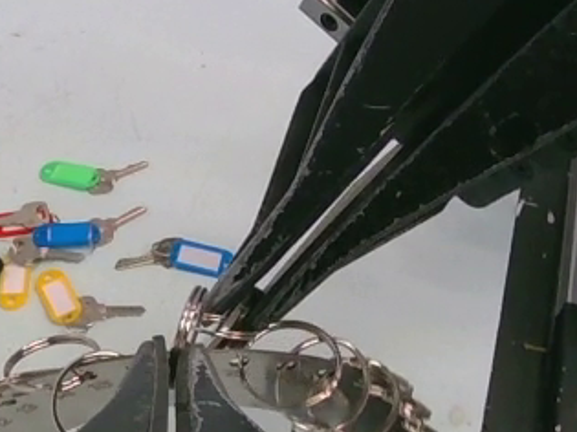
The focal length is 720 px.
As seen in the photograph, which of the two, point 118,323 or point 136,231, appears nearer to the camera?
point 118,323

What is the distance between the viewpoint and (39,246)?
491 mm

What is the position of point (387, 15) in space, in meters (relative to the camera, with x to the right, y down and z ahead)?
(0.019, -0.040, 0.152)

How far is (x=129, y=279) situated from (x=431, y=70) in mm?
372

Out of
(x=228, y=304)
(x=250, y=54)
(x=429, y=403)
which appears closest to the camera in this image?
(x=228, y=304)

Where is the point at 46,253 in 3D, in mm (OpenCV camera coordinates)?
(-171, 26, 489)

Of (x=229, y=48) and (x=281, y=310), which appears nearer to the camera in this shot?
(x=281, y=310)

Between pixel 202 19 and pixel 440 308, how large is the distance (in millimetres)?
364

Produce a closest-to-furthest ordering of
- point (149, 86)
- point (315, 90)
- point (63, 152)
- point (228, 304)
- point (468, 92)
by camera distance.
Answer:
point (468, 92)
point (228, 304)
point (315, 90)
point (63, 152)
point (149, 86)

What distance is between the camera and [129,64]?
64.0cm

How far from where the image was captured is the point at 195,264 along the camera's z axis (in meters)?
0.499

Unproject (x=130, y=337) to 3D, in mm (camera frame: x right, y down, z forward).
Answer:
(-104, 80, 459)

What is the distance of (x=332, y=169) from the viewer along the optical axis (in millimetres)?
162

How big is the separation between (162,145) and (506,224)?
0.890 ft

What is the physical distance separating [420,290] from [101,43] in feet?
1.204

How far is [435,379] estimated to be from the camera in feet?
1.536

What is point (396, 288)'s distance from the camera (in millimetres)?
512

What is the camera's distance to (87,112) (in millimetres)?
594

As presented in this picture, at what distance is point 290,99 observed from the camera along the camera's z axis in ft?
2.071

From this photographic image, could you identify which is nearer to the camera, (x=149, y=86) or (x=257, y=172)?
(x=257, y=172)

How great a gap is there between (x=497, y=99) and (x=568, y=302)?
15.88 inches

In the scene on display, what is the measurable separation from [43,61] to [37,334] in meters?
0.289

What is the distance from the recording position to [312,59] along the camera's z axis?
0.670 metres
